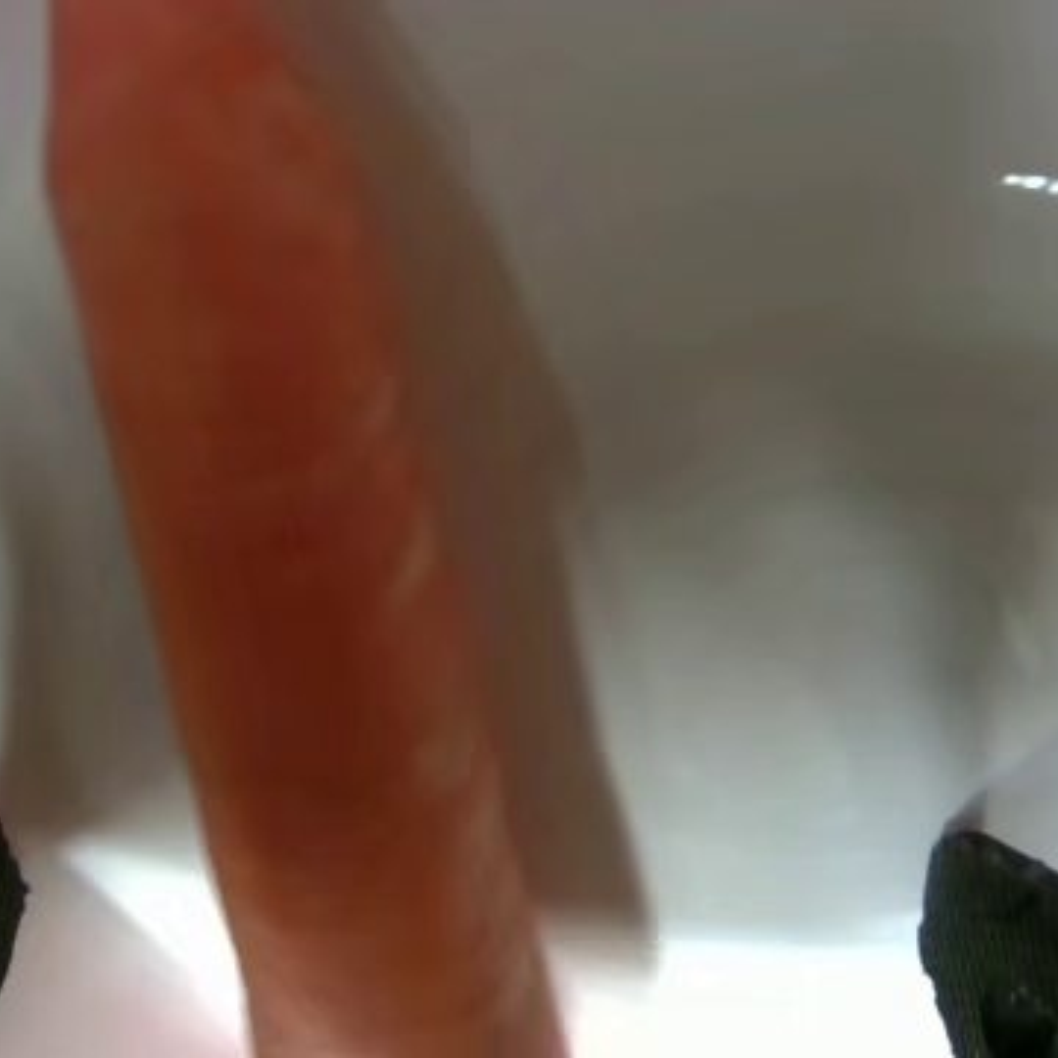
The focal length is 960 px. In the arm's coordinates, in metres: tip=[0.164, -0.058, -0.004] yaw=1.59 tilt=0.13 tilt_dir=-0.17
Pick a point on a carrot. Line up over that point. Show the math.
Carrot: pixel (245, 354)
Where the gripper would land: (463, 869)
Error right in the image ~ -0.016 m
Error up in the image ~ 0.052 m
Image right, in the arm's axes = (cos(yaw), sin(yaw)) = (cos(1.59), sin(1.59)) = (-0.019, 1.000)
Image up, in the arm's axes = (-sin(yaw), cos(yaw)) = (-1.000, -0.019)
Move = error right * image right + error up * image up = -0.016 * (-0.019, 1.000) + 0.052 * (-1.000, -0.019) = (-0.052, -0.017) m
Target = tip + move = (0.164, -0.058) + (-0.052, -0.017) = (0.112, -0.075) m
Length of the move = sqrt((-0.052)**2 + (-0.017)**2) = 0.055 m
Lined up to begin with (within 0.02 m)? 0.055 >= 0.02, so no
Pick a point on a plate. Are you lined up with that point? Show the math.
Plate: pixel (903, 304)
Where the gripper would land: (463, 869)
Error right in the image ~ 0.030 m
Error up in the image ~ 0.057 m
Image right, in the arm's axes = (cos(yaw), sin(yaw)) = (cos(1.59), sin(1.59)) = (-0.019, 1.000)
Image up, in the arm's axes = (-sin(yaw), cos(yaw)) = (-1.000, -0.019)
Move = error right * image right + error up * image up = 0.030 * (-0.019, 1.000) + 0.057 * (-1.000, -0.019) = (-0.058, 0.029) m
Target = tip + move = (0.164, -0.058) + (-0.058, 0.029) = (0.106, -0.029) m
Length of the move = sqrt((-0.058)**2 + 0.029**2) = 0.065 m
Lined up (within 0.02 m)? 0.065 >= 0.02, so no
